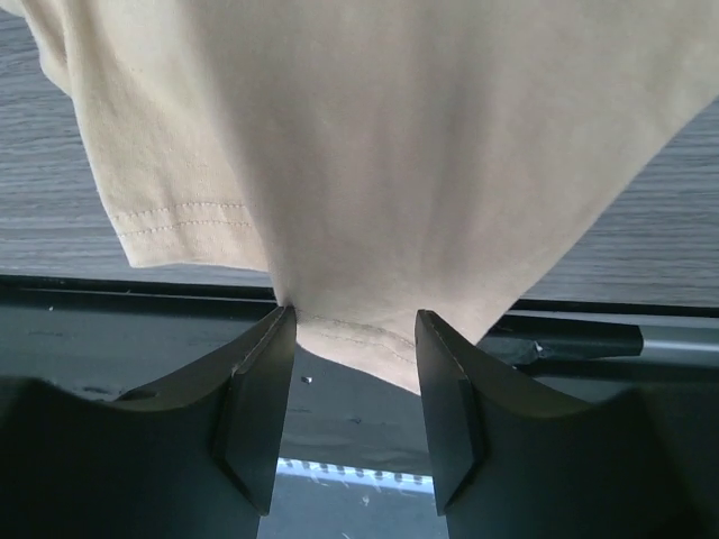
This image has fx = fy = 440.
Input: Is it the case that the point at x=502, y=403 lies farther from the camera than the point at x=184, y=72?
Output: No.
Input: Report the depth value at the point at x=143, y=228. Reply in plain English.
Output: Maybe 15 cm.
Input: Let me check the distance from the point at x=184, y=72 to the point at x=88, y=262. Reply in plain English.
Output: About 11 cm.
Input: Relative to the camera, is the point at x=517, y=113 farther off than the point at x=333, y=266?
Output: No.
